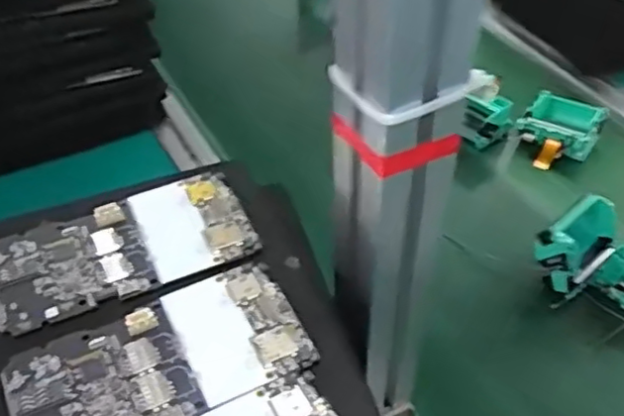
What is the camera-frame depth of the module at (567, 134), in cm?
66.7
